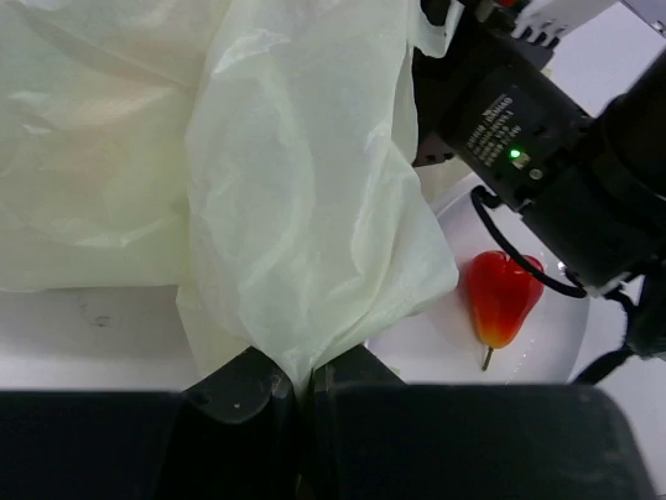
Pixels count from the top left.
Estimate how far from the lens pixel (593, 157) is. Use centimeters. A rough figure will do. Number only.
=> 19
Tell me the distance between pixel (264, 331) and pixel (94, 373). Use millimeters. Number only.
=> 201
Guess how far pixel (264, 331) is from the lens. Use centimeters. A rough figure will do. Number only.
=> 10
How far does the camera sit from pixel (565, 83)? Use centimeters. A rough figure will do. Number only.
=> 59
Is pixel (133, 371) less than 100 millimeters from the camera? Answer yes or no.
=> No
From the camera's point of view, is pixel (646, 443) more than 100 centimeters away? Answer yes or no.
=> No
